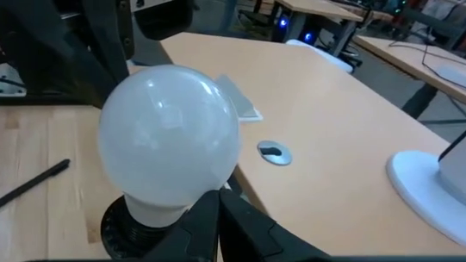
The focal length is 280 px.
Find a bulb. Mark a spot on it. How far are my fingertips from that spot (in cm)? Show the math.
Where the fingertips would meet: at (224, 200), depth ≈ 10.9 cm
Bulb: at (170, 138), depth ≈ 11.2 cm
Ahead = object depth - fingertip depth = 11.2 - 10.9 = 0.3 cm
Right of the fingertips ≈ -2.1 cm
Down from the fingertips ≈ -2.4 cm
Total distance = √(ahead² + right² + down²) = √(0.3² + (-2.1)² + (-2.4)²) = 3.2 cm
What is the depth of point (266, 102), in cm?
73.6
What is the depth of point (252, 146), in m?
0.57
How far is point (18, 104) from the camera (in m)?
0.51
